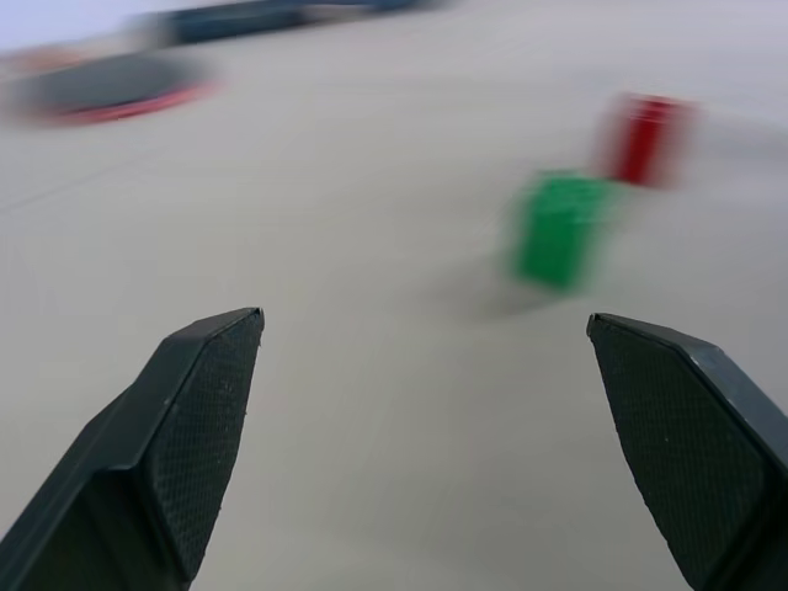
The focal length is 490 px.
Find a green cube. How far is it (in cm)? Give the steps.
Pixel: (559, 218)
Opposite edges: (544, 282), (571, 172)
Size in pixels = sqrt((571 - 544)**2 + (282 - 172)**2) = 113 px
Physical size ~ 4.8 cm
Distance from the camera = focal length * physical size / size in pixels = 490 * 4.8 / 113 = 20.8 cm
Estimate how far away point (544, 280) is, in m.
0.21
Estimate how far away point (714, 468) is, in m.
0.07
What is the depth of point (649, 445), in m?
0.08
